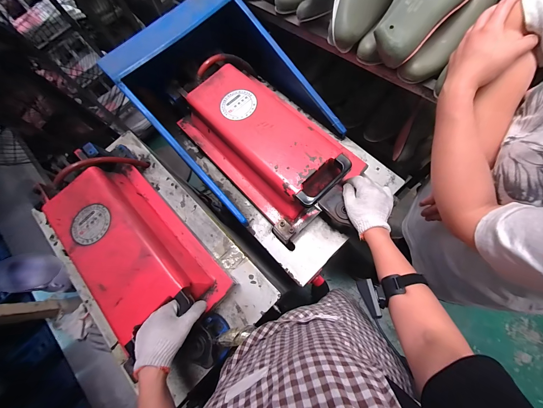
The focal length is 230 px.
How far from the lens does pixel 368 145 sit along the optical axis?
0.721 metres

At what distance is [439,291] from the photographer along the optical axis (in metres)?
0.606

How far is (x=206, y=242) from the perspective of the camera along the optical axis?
0.641 metres

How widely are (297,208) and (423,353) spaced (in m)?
0.356

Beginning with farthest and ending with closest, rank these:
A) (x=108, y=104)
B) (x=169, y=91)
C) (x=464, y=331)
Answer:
(x=108, y=104) → (x=464, y=331) → (x=169, y=91)

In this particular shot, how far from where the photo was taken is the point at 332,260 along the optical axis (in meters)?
1.397

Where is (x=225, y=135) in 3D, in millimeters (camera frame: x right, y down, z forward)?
(-118, -175, 597)

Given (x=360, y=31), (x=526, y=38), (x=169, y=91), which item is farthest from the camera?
(x=169, y=91)

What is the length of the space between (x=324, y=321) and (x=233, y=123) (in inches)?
19.30

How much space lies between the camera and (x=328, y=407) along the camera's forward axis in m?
0.221

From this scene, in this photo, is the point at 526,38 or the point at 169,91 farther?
the point at 169,91

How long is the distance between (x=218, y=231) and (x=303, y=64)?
0.586 meters

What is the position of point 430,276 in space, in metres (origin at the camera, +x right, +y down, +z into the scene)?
(0.413, 0.188, 0.607)

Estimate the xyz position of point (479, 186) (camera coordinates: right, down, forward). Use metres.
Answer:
(0.316, -0.027, 0.355)

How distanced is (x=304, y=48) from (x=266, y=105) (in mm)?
295

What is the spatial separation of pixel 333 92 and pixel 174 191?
1.925ft

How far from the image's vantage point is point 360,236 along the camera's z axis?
50.9cm

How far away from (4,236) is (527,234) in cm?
147.8

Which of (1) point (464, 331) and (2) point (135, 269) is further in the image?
(1) point (464, 331)

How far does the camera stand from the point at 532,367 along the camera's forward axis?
1.185 m

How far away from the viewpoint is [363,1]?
0.451 meters

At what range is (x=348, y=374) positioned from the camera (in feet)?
0.818

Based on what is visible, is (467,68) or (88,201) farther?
(88,201)
